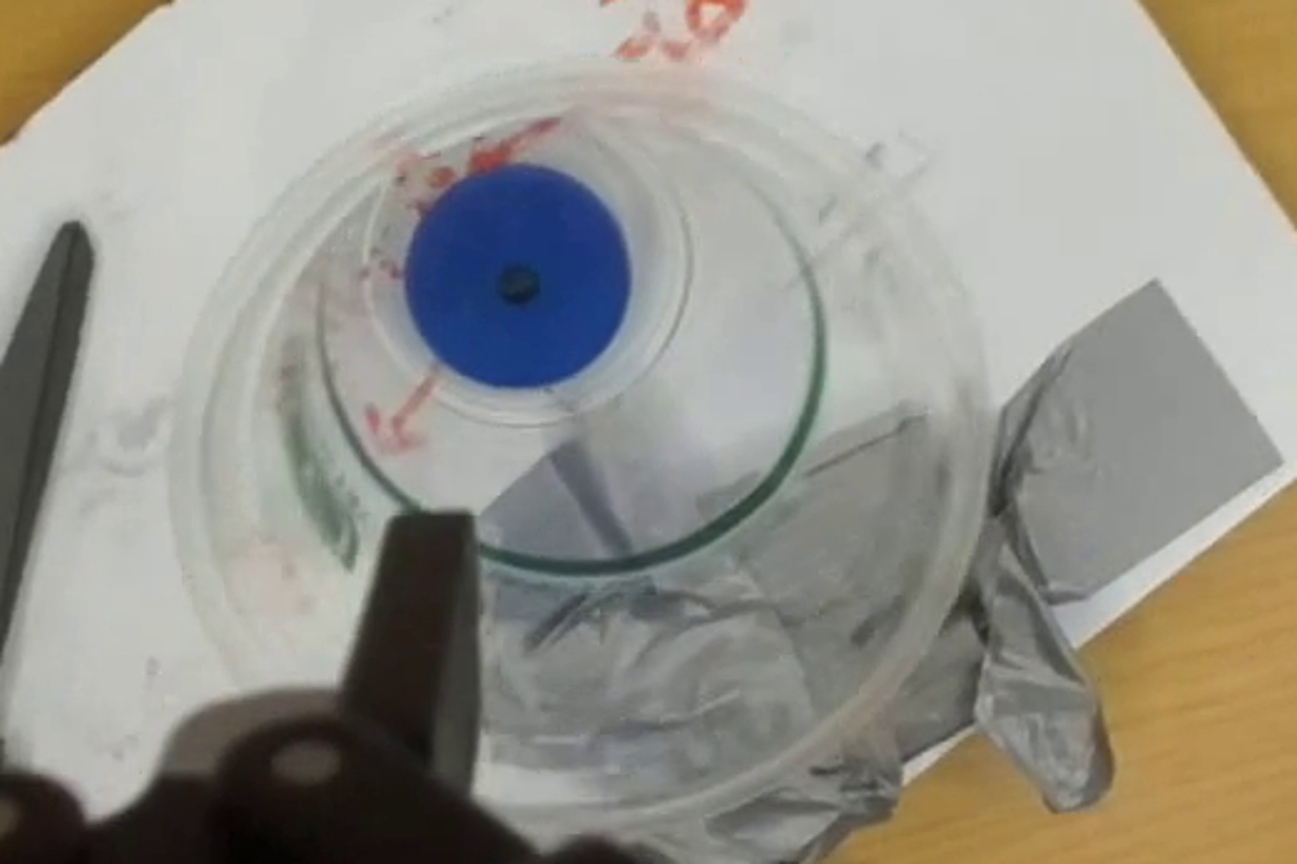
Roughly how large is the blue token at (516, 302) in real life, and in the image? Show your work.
Physical size ≈ 3.8 cm
Edges: (516, 165), (516, 389)
Apparent size = 389 - 165 = 224 px
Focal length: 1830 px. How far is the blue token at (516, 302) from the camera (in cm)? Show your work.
Depth = focal length × physical size / apparent size = 1830 × 3.8 / 224 = 31.0 cm
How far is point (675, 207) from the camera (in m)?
0.315
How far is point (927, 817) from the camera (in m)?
0.363
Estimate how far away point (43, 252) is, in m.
0.304
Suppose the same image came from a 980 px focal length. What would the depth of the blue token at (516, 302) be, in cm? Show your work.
Depth = focal length × physical size / apparent size = 980 × 3.8 / 224 = 16.6 cm
